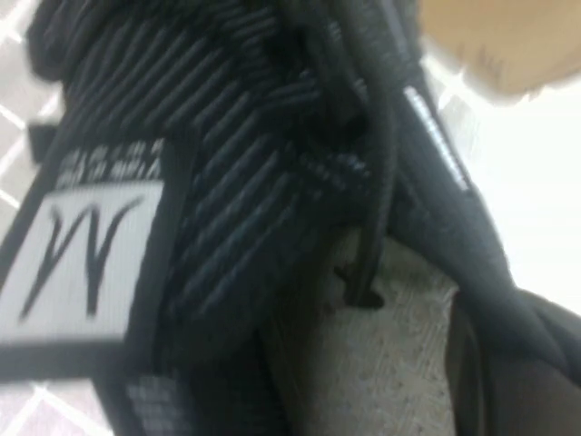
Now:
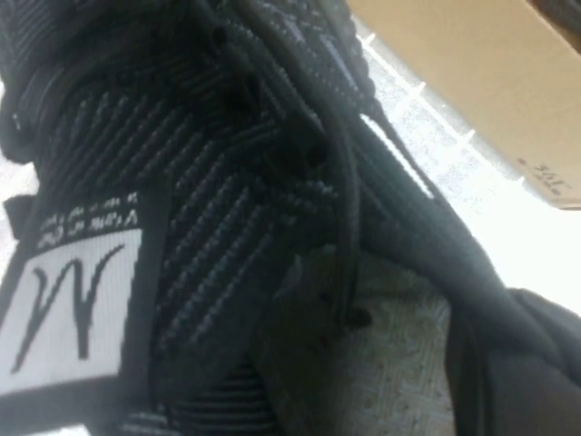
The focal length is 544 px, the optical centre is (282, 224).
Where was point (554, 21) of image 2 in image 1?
out of view
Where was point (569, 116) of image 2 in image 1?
out of view
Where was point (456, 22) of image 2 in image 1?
out of view
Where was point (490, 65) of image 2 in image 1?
out of view
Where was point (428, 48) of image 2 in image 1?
out of view
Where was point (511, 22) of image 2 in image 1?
out of view
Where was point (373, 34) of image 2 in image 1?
out of view
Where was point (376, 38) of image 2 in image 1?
out of view
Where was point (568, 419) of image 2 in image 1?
on the gripper
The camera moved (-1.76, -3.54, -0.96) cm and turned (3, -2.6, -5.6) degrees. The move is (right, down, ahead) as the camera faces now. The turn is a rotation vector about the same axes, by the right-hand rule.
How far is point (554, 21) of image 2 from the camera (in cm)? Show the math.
In image 1: out of view, so can't triangulate
Depth by eye ≈ 39.1 cm
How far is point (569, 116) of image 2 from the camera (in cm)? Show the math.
In image 1: out of view, so can't triangulate
Depth by eye ≈ 29.9 cm
